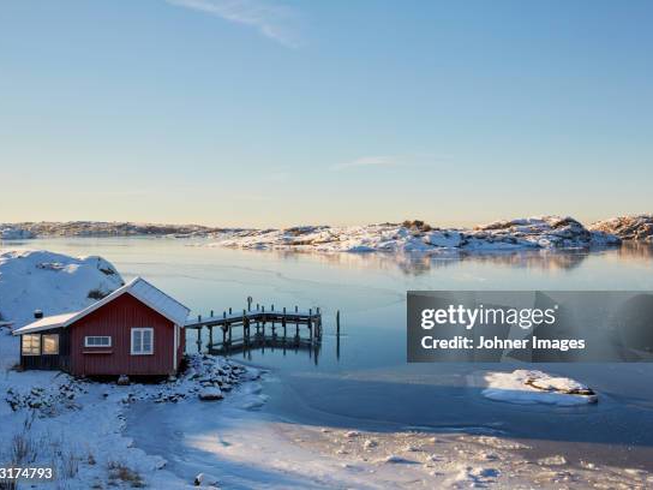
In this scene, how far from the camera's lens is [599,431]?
2186 centimetres

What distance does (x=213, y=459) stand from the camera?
738 inches

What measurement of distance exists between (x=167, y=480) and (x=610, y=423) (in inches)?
667

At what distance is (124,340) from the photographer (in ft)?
89.5

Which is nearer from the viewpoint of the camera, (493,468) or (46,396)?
(493,468)

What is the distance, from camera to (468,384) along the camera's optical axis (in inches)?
1130

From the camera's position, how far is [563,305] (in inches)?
2062

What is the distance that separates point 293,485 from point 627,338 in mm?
30668

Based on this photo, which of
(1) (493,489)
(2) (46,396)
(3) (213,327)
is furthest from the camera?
(3) (213,327)

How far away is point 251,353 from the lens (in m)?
39.6

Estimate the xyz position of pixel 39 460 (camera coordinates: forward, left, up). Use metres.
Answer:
(15.44, 7.42, -5.57)

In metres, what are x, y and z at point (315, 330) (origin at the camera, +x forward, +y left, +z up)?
(43.31, 0.83, -6.30)

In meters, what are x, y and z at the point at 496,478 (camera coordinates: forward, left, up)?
(17.60, -5.10, -7.01)

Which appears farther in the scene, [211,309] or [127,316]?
[211,309]

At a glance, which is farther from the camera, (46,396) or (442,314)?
(442,314)

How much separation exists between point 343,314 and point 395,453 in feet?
100

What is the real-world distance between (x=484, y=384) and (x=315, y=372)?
9.12 metres

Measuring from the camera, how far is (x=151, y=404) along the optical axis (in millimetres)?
24951

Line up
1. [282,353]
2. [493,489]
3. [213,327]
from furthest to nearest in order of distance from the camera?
[213,327], [282,353], [493,489]

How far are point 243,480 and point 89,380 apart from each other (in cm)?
1295

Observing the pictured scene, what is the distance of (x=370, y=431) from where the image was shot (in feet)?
72.8

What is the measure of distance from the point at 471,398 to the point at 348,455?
904 centimetres

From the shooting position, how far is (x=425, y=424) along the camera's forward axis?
2289 cm
